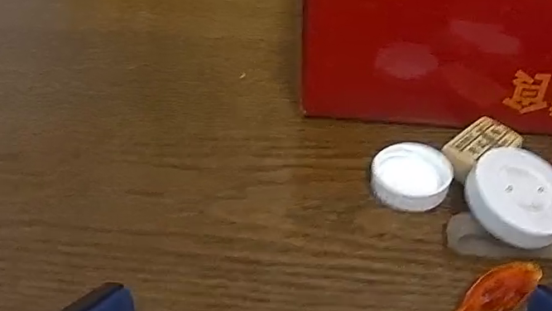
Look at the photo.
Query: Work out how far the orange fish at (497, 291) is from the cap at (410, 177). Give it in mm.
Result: I'd say 60 mm.
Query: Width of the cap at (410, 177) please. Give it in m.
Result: roughly 0.032 m
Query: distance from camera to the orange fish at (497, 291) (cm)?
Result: I'd estimate 18.6 cm.
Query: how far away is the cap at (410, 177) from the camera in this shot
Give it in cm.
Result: Looks like 23.0 cm.
